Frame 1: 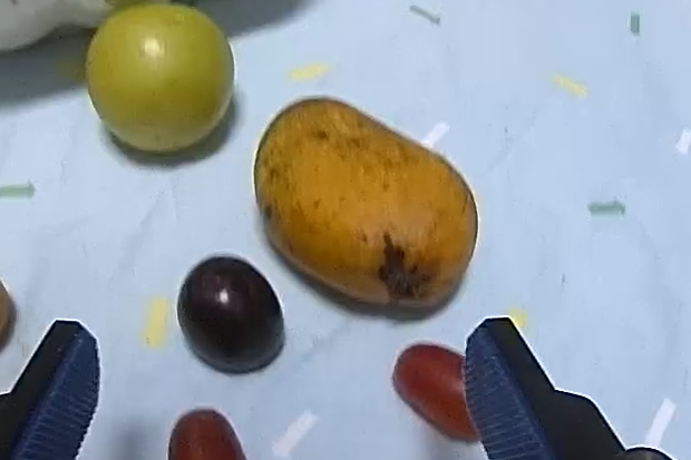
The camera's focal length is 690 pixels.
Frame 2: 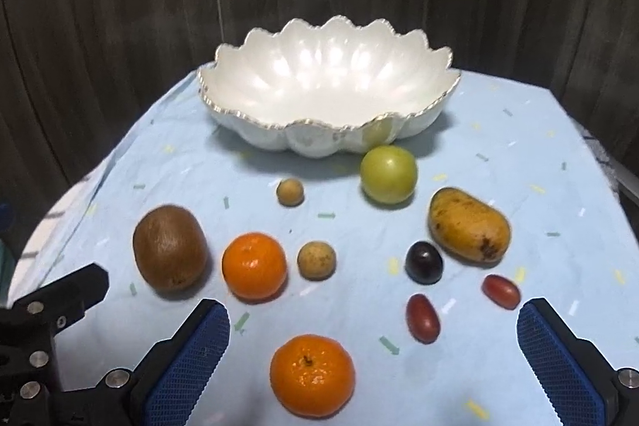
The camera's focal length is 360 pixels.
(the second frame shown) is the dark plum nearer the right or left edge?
Right
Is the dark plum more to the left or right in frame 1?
Left
